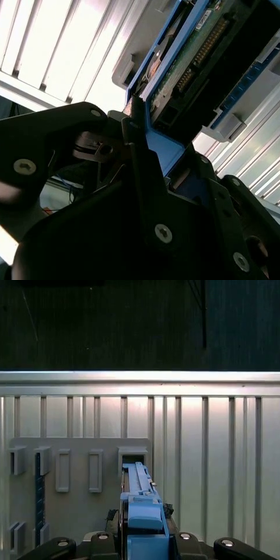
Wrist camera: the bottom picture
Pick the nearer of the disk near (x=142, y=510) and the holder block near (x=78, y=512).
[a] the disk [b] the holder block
[a]
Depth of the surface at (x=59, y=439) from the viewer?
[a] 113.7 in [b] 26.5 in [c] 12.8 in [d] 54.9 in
[c]
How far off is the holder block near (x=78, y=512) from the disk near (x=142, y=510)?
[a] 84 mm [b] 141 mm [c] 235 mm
[c]
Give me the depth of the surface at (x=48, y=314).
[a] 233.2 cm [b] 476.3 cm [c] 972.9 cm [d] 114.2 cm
[d]
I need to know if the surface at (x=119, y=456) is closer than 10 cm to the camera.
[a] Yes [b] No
[b]
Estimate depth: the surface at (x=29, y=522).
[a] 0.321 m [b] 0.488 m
[a]
